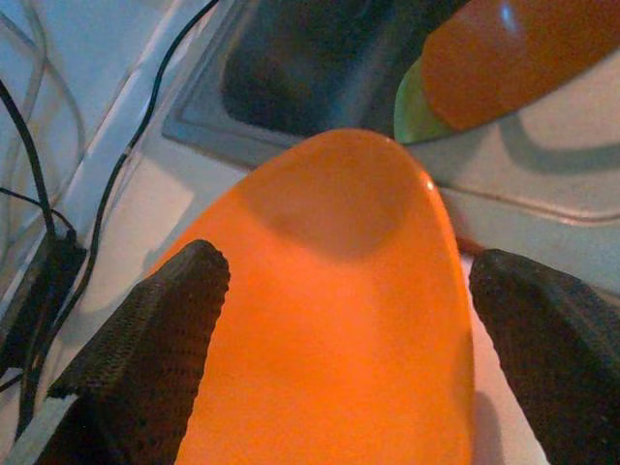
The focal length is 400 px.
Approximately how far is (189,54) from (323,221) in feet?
1.128

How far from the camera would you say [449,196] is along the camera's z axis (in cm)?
15.5

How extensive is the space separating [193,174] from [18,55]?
20.8cm

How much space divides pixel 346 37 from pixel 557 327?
45.0cm

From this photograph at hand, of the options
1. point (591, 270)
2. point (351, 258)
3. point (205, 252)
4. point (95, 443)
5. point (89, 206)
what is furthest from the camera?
point (89, 206)

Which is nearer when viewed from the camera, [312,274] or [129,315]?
[129,315]

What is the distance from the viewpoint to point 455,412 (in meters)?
0.094

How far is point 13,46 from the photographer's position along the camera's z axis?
13.74 inches

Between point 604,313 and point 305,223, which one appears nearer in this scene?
point 604,313

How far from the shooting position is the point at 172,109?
1.294ft

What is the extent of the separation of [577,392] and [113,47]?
1.566ft

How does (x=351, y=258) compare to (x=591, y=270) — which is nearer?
(x=591, y=270)

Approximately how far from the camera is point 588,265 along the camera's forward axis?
4.52 inches

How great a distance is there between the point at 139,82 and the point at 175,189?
17.2cm

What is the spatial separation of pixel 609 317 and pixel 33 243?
486 millimetres

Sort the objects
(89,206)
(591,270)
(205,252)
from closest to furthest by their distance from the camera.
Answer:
(205,252)
(591,270)
(89,206)

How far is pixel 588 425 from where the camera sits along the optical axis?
0.061 metres

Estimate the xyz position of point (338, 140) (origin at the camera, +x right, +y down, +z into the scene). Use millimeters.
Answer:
(11, -39, 161)

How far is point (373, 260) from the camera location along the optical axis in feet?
0.485

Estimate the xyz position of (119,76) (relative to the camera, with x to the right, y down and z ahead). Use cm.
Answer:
(-20.7, -17.1, 41.4)

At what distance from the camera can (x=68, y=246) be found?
398 millimetres

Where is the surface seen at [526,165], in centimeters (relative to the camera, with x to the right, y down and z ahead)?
(7.7, -2.5, 13.9)

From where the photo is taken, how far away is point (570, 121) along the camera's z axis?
0.133 metres
